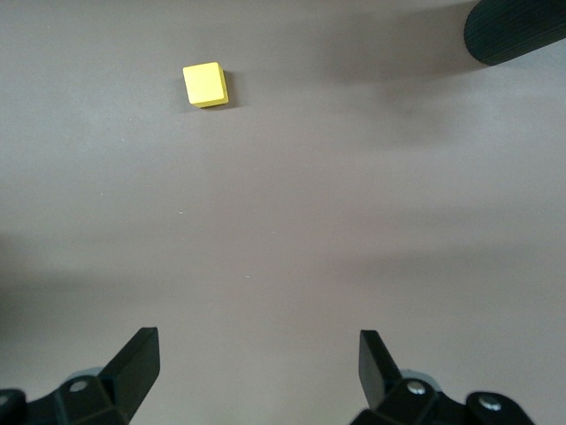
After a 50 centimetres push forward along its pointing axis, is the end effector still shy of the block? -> no
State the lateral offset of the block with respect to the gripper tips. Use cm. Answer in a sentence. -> The left-right offset of the block with respect to the end effector is 9.7 centimetres left.
